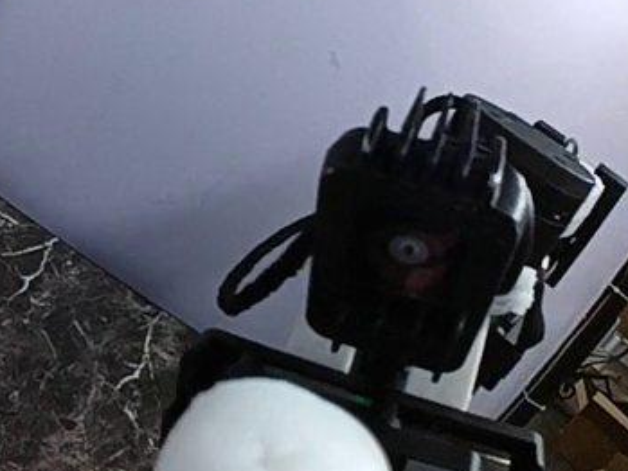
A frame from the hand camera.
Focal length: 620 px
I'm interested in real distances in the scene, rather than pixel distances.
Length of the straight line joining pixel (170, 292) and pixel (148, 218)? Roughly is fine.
It's about 11 centimeters.
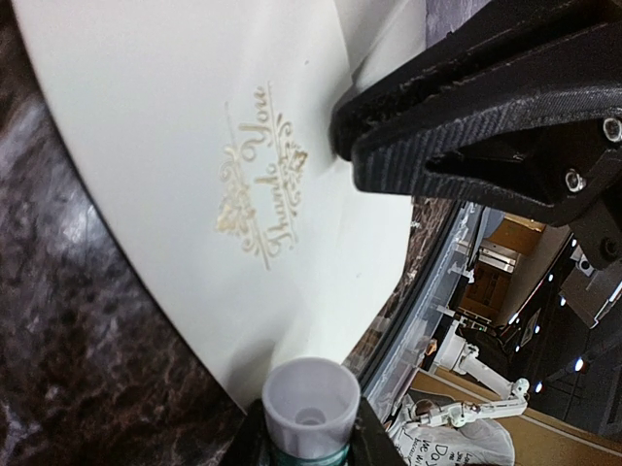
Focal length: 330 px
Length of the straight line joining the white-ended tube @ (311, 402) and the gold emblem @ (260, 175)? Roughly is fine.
It's about 5 centimeters.
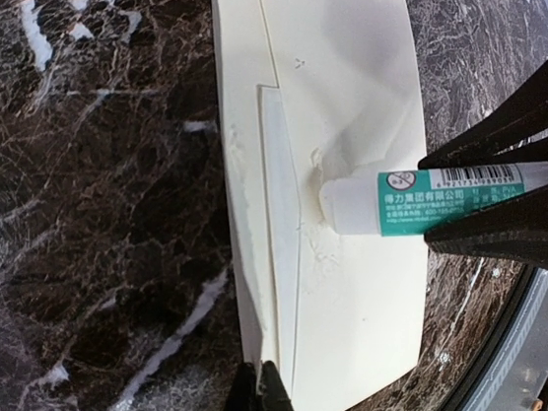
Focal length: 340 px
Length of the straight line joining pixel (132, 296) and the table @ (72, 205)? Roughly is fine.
It's about 3 centimeters.
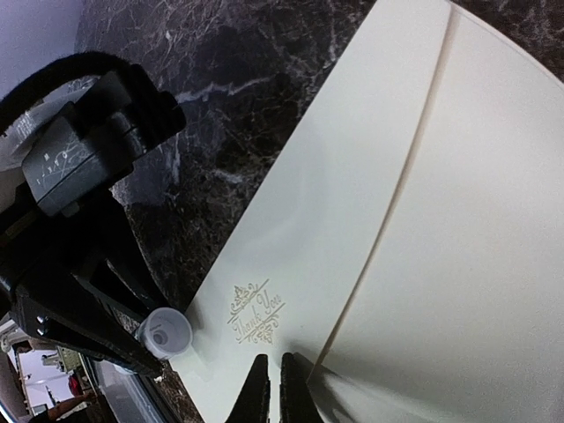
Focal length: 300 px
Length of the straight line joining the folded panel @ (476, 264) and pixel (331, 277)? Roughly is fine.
It's about 4 centimeters.
